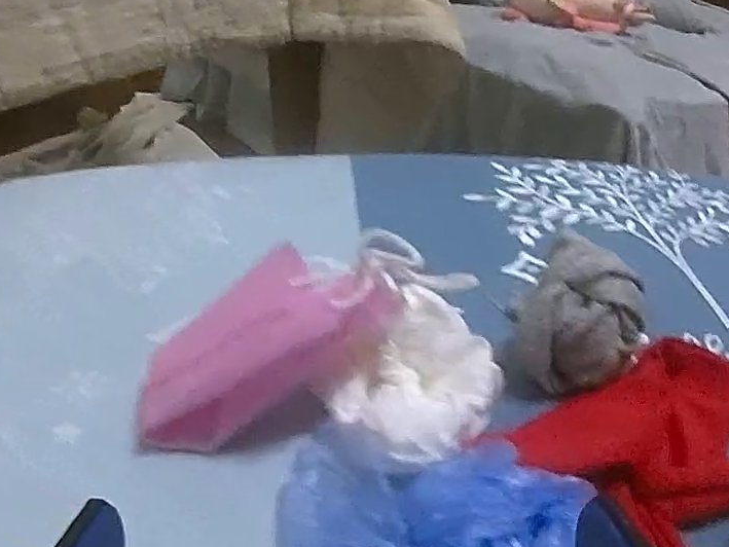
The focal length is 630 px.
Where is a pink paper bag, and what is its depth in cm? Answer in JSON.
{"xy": [248, 369], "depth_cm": 19.1}
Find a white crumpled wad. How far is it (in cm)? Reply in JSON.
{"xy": [423, 379], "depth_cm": 19.5}
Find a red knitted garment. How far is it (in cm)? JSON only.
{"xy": [659, 441], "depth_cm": 18.9}
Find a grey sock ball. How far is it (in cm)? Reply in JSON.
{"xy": [577, 318], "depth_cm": 21.3}
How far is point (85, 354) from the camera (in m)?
0.25
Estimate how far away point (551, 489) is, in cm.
14.9
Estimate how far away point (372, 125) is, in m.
0.70
